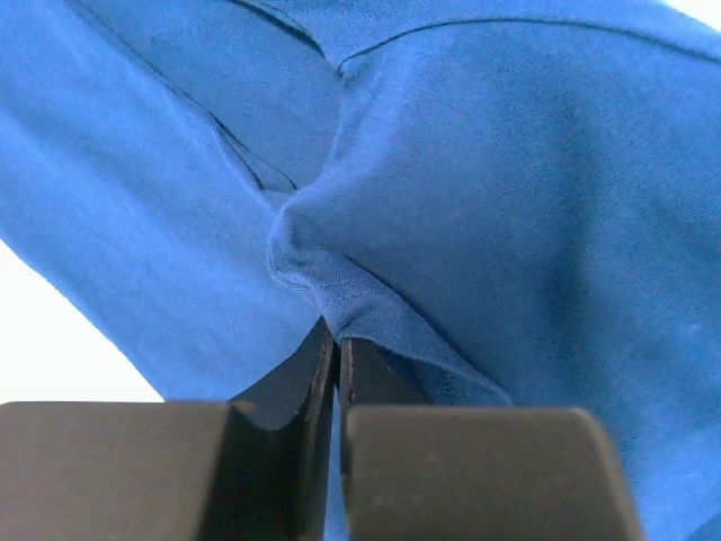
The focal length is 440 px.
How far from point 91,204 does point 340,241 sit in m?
0.129

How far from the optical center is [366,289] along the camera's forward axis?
141 millimetres

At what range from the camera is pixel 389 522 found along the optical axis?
2.9 centimetres

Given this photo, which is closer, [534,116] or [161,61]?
[534,116]

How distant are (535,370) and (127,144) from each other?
186 mm

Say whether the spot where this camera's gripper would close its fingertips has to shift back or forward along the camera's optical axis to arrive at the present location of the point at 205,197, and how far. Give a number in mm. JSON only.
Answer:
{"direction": "forward", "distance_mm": 29}

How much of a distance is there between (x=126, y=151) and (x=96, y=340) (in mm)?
95

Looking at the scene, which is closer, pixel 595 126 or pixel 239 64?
pixel 595 126

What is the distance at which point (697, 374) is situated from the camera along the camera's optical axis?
0.413ft

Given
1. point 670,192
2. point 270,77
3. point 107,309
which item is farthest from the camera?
point 107,309

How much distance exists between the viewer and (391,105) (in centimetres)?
14.2

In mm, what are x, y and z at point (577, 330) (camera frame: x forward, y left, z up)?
(137, -68, -17)

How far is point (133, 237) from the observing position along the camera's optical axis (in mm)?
195

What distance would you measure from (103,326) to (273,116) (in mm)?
132

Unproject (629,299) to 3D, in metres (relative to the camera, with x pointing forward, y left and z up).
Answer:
(0.129, -0.079, -0.006)

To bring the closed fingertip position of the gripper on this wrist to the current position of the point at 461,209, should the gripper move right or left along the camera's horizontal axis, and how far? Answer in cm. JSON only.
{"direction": "right", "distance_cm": 3.8}

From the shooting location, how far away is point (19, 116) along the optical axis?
8.18 inches

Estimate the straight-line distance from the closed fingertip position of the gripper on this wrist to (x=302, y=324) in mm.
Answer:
26

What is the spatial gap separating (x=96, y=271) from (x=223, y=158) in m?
0.093

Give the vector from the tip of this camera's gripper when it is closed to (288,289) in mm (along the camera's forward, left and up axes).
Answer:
(19, 21, 12)

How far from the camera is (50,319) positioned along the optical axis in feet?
0.738

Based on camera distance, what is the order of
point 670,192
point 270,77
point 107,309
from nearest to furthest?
point 670,192 → point 270,77 → point 107,309

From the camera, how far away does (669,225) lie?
0.405 feet

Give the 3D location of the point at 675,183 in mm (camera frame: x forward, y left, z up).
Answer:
(121, -87, 26)

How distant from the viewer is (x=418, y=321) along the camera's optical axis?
0.468ft

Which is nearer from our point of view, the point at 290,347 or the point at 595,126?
the point at 595,126

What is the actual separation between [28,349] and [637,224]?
285 millimetres
